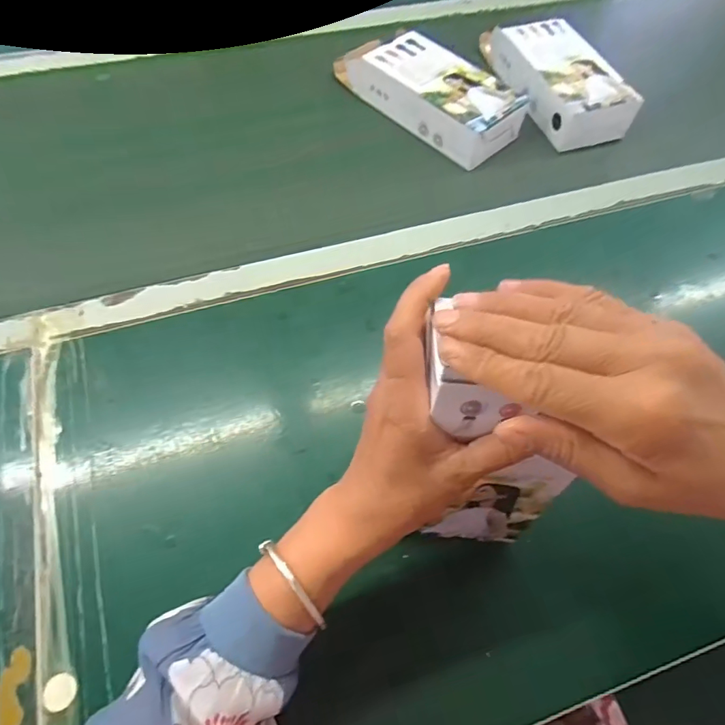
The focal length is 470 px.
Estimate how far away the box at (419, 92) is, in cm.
59.5
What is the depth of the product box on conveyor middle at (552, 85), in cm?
62.5
